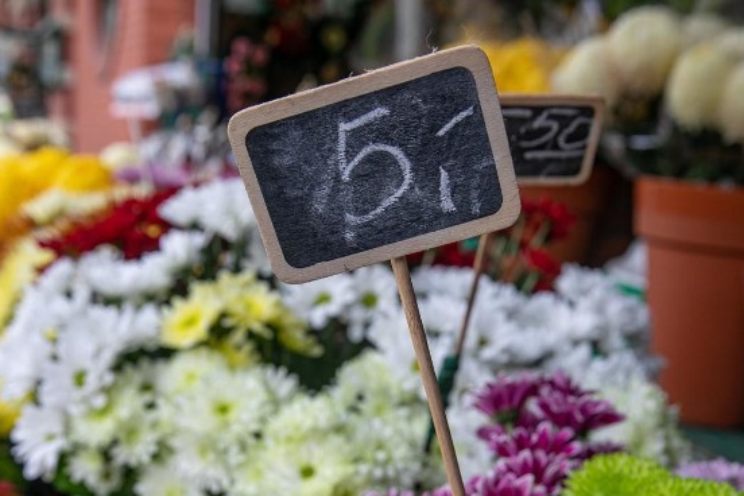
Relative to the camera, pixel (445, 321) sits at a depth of 1.191 m.
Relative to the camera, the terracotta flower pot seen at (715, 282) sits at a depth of 1.798 m.
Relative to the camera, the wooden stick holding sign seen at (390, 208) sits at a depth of 0.845 m.
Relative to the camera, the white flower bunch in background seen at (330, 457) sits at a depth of 1.088 m.
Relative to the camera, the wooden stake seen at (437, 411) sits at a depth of 0.834 m.
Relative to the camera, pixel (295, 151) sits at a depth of 0.842 m.
